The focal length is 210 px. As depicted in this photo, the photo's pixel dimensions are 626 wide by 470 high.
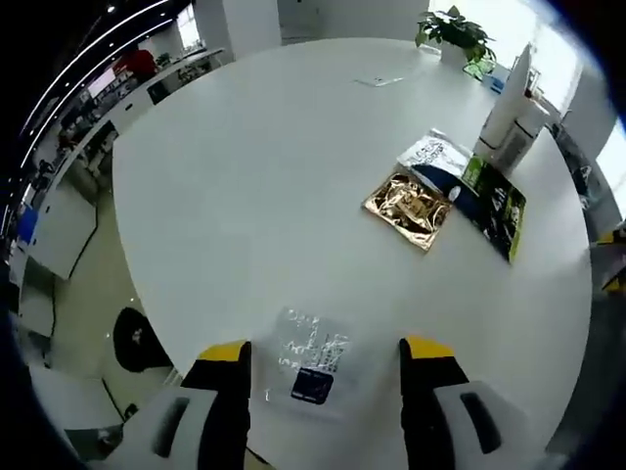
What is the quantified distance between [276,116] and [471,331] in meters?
0.296

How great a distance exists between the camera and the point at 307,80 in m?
0.277

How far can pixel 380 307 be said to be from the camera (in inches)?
4.71

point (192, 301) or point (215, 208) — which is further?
point (215, 208)

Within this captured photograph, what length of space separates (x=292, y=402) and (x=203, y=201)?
17.0 cm

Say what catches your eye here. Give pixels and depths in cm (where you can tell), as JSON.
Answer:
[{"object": "white bottles", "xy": [509, 121]}, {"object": "clear sachet", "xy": [311, 354]}, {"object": "flat packets", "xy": [450, 191], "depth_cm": 15.8}, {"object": "round white table", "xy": [294, 196], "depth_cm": 15.6}]

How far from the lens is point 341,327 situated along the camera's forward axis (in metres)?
0.115

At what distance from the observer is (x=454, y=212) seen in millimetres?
149

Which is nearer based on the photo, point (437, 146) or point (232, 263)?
point (232, 263)

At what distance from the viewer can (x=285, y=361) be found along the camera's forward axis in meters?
0.107

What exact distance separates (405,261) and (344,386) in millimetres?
89

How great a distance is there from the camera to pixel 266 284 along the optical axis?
12.7 cm

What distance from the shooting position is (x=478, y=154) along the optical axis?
17.8cm

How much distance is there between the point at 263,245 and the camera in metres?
0.139

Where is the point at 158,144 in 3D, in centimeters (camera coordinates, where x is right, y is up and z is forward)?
(-25.9, 16.4, 21.9)

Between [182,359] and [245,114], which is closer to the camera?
[182,359]

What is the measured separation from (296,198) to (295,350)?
0.108 metres

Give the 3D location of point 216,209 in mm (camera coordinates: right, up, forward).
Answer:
(-88, 33, 154)
